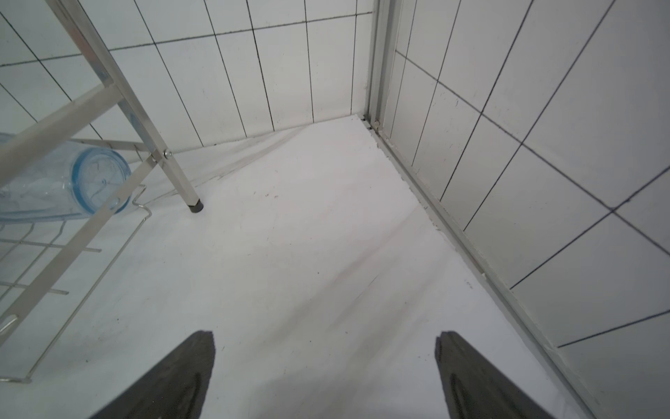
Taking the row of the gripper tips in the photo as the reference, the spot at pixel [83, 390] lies below it.
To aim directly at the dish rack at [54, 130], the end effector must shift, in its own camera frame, up.
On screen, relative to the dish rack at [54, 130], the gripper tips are lower.
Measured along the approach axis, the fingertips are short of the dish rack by 9.4 centimetres.
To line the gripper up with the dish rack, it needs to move 17.8 centimetres to the left.
